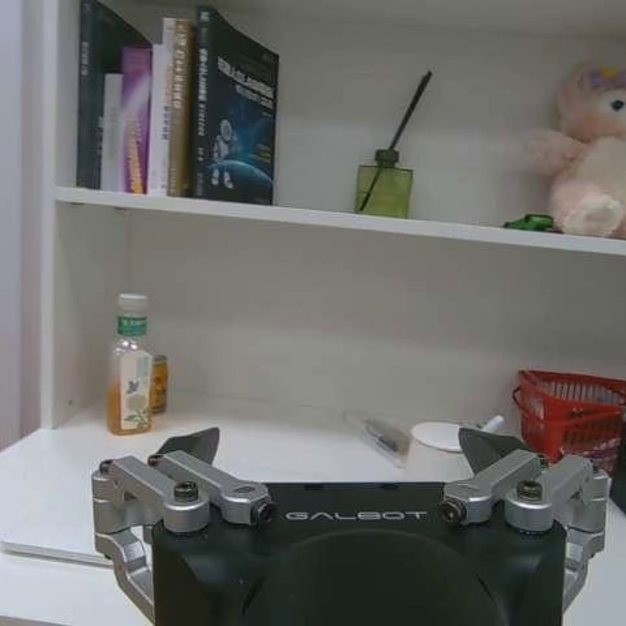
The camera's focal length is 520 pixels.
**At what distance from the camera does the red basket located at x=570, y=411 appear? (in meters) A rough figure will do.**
About 0.71 meters.

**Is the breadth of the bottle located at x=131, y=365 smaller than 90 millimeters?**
Yes.

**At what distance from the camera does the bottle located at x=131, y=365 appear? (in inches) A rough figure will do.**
About 28 inches.

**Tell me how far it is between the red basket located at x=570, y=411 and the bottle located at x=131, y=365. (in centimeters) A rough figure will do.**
About 61 centimeters.

